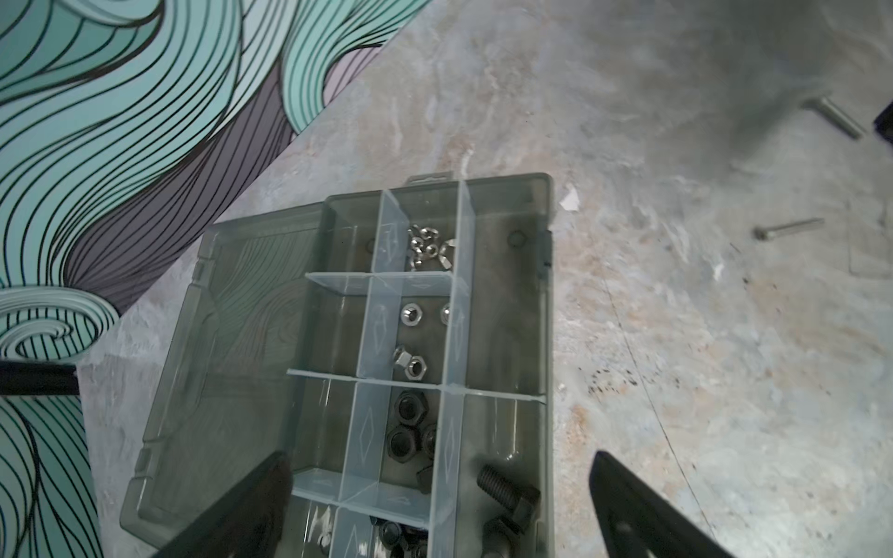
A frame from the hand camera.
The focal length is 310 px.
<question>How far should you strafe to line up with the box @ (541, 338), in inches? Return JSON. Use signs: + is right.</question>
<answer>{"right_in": 3.0}</answer>
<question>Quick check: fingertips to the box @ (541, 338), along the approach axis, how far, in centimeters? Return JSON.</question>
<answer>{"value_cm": 13.2}</answer>
